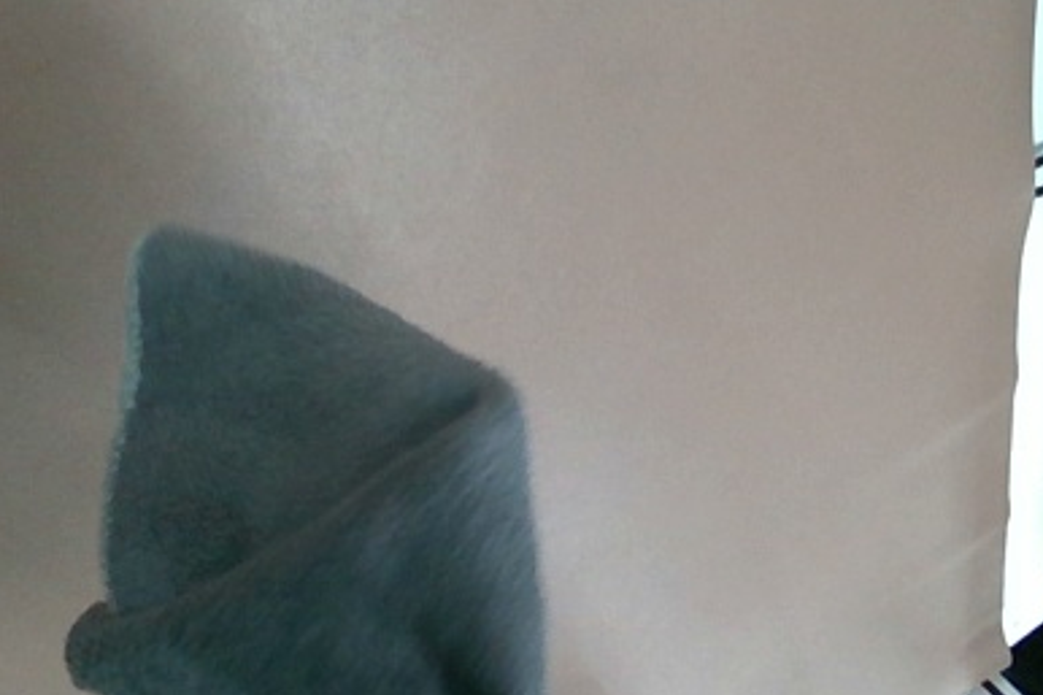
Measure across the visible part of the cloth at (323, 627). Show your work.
Real size ≈ 6.9 cm
Endpoints: (87, 609), (545, 644)
Size in pixels = √((545 − 87)² + (644 − 609)²) = 459 px
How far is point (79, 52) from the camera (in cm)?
33.7
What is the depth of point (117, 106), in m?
0.35
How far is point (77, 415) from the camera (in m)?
0.41
